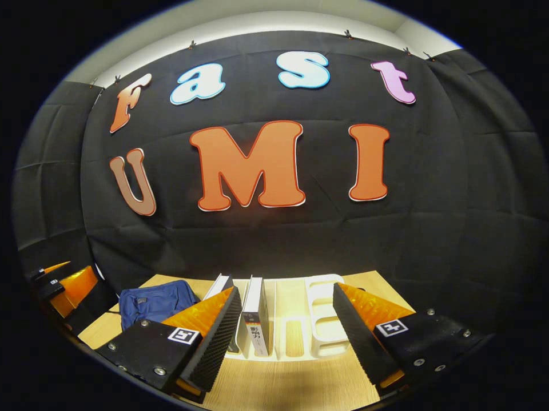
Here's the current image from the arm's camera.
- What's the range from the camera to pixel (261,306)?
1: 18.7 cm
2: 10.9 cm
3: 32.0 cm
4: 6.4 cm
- 3
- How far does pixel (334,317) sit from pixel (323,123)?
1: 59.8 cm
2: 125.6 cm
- 1
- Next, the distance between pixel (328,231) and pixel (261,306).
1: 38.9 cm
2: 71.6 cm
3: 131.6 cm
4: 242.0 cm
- 1
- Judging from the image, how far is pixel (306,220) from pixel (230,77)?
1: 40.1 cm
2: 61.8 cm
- 2
